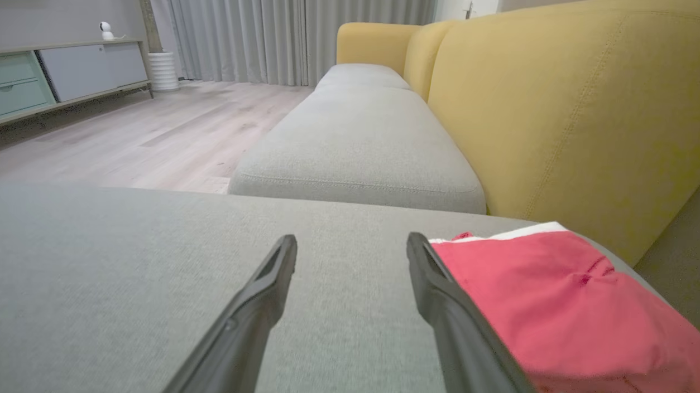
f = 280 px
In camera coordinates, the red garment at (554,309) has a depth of 18.0 centimetres.
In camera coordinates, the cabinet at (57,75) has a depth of 173.6 centimetres.
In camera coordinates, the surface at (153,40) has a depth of 286.2 centimetres.
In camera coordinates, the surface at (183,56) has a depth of 347.2 centimetres.
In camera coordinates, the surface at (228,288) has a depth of 24.0 centimetres.
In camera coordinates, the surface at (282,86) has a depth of 343.0 centimetres.
